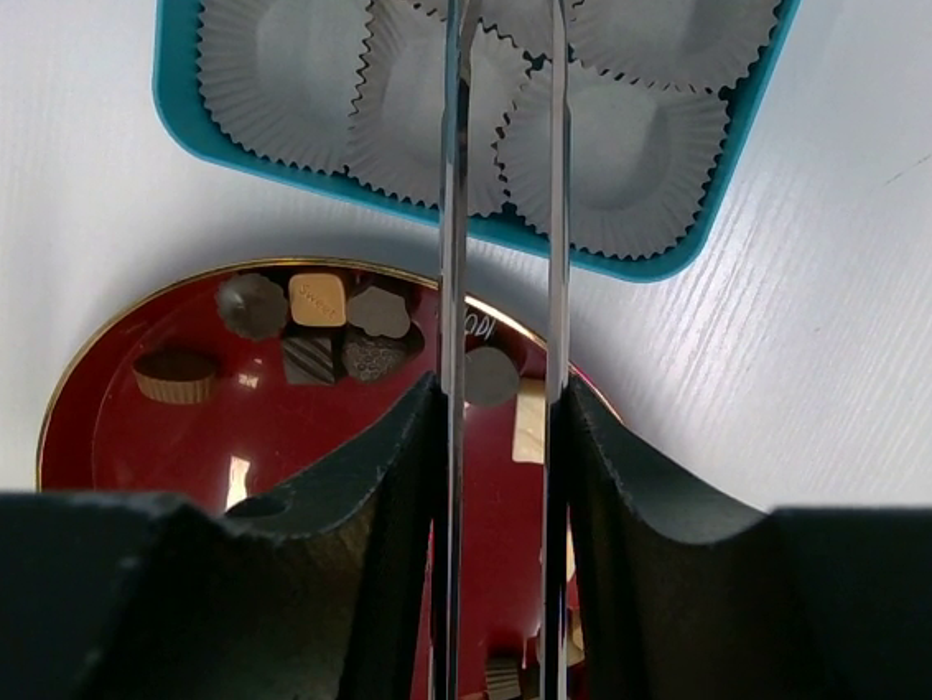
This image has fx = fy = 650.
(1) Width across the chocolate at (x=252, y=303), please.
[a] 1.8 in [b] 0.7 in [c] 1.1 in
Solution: [c]
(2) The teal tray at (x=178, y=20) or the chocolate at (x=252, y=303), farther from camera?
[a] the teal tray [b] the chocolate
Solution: [b]
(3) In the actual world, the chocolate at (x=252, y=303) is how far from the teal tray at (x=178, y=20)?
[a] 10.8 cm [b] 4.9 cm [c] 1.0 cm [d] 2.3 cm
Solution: [a]
